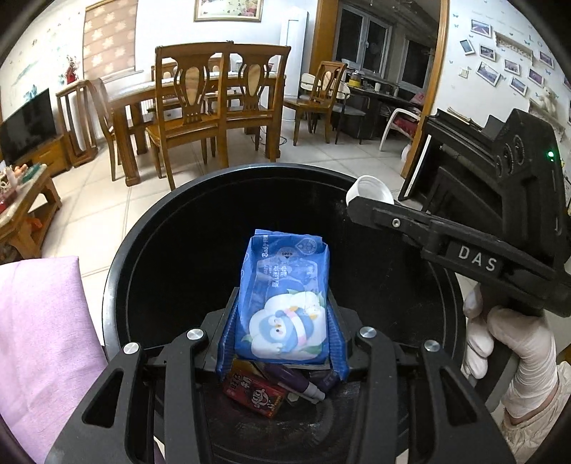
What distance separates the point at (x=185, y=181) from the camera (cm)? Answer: 155.6
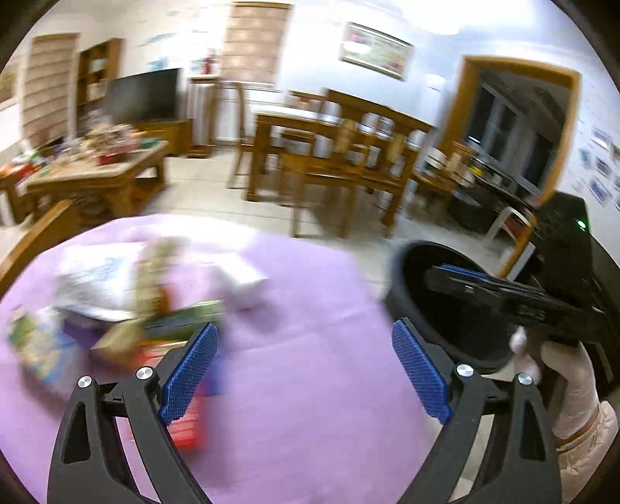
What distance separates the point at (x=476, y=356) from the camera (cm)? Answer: 34.0
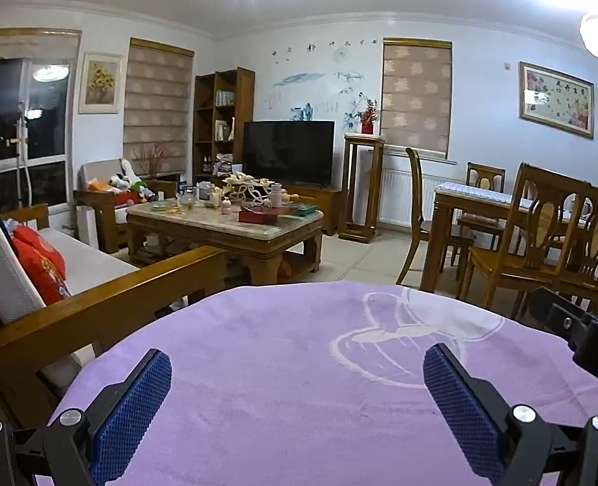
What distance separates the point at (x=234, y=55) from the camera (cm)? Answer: 406.4
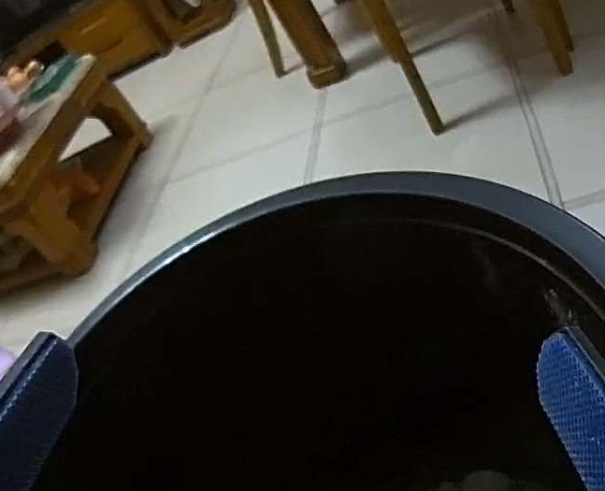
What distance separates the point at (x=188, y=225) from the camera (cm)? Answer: 177.7
